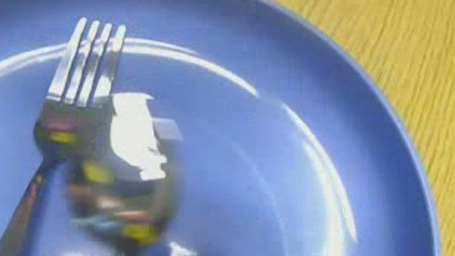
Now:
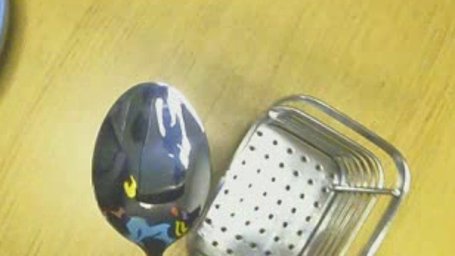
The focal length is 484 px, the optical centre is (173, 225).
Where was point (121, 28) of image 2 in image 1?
out of view
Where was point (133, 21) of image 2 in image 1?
out of view
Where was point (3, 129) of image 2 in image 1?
out of view
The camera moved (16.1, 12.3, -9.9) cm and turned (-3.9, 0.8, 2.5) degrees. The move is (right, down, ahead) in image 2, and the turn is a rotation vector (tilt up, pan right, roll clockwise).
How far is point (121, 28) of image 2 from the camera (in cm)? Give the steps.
Match in image 1: out of view, so can't triangulate
Estimated depth ≈ 27.8 cm
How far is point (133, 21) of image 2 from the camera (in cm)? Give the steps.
Match in image 1: out of view, so can't triangulate
Estimated depth ≈ 27.8 cm
